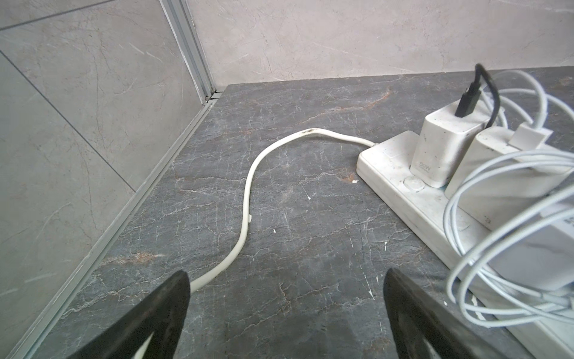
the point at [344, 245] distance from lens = 19 centimetres
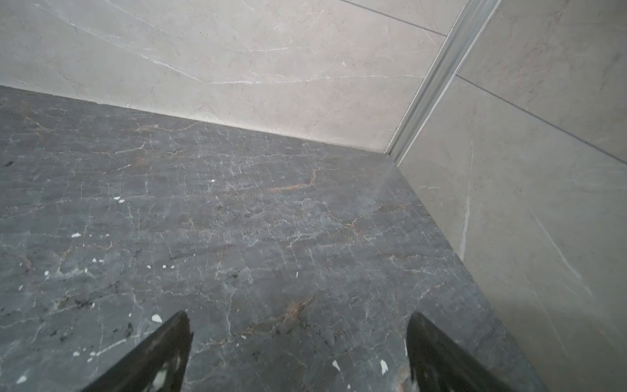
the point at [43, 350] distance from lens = 16 centimetres
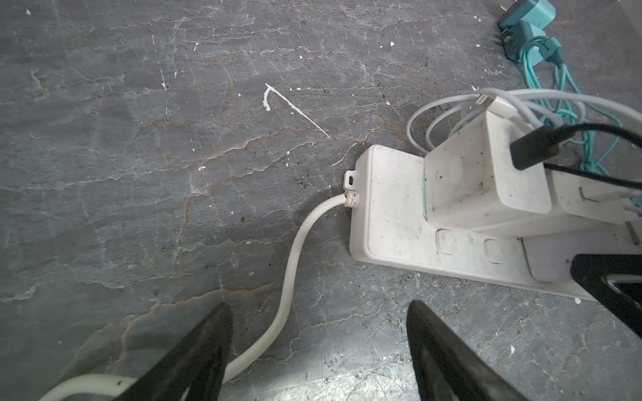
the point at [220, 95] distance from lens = 18 centimetres
